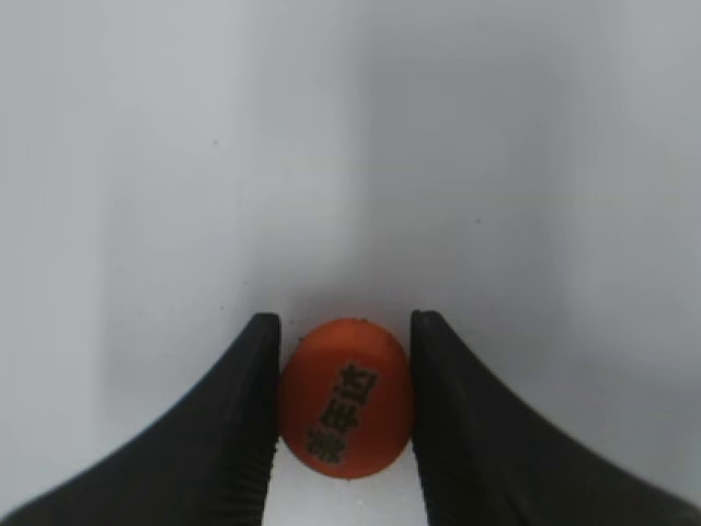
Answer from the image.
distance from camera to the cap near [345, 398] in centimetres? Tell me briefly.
The cap near [345, 398] sits 11 cm from the camera.
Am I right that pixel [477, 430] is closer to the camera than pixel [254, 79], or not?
yes
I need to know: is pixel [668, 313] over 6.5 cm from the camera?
yes
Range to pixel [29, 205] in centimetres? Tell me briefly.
The distance from the camera to pixel [29, 205] is 13 cm.
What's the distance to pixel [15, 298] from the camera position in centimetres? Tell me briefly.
The depth of pixel [15, 298] is 13 cm.
